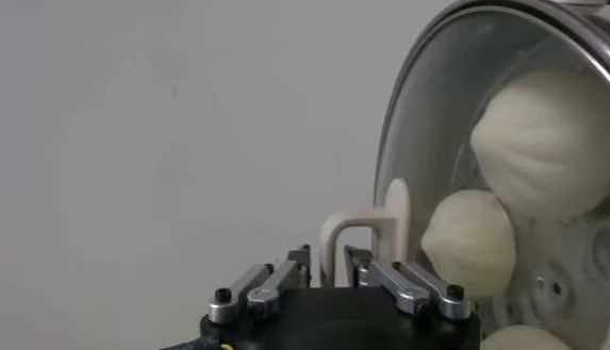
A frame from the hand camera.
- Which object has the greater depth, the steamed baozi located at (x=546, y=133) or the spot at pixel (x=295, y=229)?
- the spot at pixel (x=295, y=229)
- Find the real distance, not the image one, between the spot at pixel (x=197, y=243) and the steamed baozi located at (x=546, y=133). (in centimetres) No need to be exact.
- 43 cm
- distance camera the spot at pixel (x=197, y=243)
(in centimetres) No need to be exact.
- 48 cm
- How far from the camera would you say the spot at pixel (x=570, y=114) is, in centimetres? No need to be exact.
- 15 cm
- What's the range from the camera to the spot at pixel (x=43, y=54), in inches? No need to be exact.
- 17 in
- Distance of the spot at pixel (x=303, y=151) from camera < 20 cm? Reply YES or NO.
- NO
